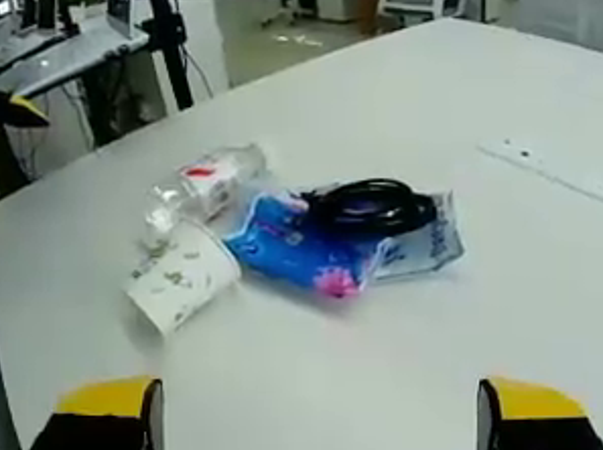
1. Roughly how far is the spot at pixel 331,264 from the spot at pixel 163,71 in the actual scene in mm? Answer in JSON.
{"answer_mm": 1933}
2. What's the depth to the spot at pixel 70,363 in mm? Answer in JSON.
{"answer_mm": 315}
3. Is the spot at pixel 163,71 more distant from the camera than 3000 mm? Answer in JSON.
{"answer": false}
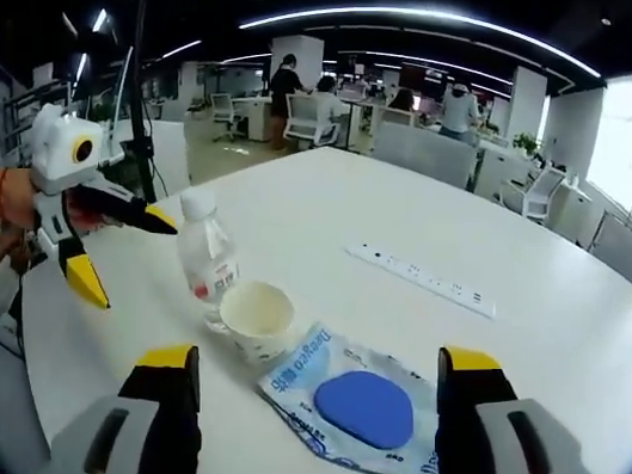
4. Roughly how far is the spot at pixel 353,199 from the spot at pixel 323,192 in the actual scene in mm? Answer in JSON.
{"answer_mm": 80}
5. What's the depth to the spot at pixel 263,179 in mm? Answer in JSON.
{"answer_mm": 699}
6. Is the spot at pixel 353,199 more distant from the camera than 400 mm? Answer in JSON.
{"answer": true}
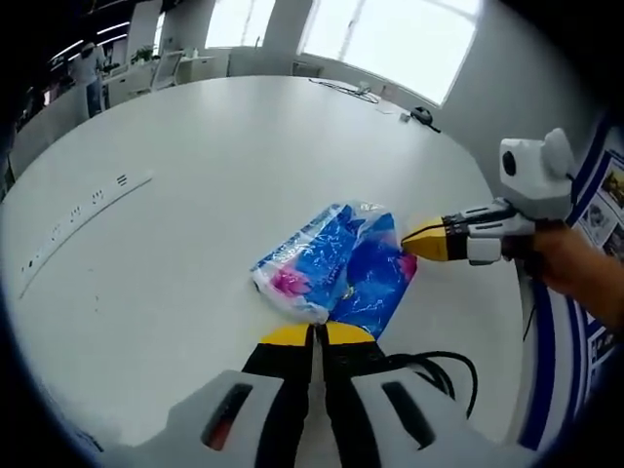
7. Roughly how far is the spot at pixel 290,273 from the spot at pixel 328,228 in the actual scene in mm? Answer in JSON.
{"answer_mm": 61}
8. What's the depth to the spot at pixel 300,90 in mm? Answer in JSON.
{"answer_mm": 657}
9. Is the spot at pixel 350,275 more distant from the camera than 80 mm? Answer in JSON.
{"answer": true}
